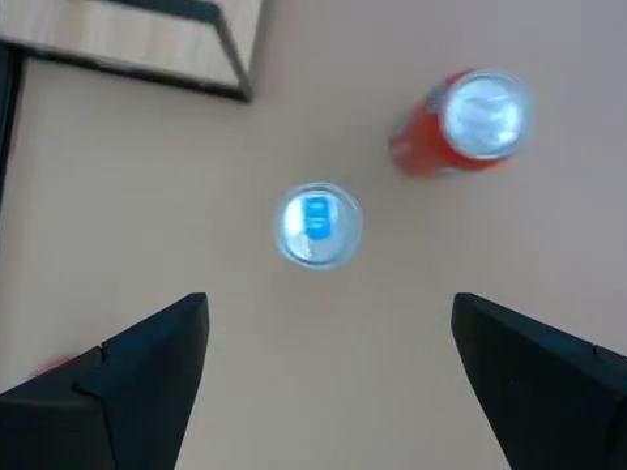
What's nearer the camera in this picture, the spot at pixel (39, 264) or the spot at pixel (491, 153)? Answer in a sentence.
That's the spot at pixel (491, 153).
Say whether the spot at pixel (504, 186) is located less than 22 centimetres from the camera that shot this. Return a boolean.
false
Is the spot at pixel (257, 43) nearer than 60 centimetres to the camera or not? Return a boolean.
true
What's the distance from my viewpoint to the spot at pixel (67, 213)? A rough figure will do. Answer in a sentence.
It's roughly 36 centimetres from the lens.
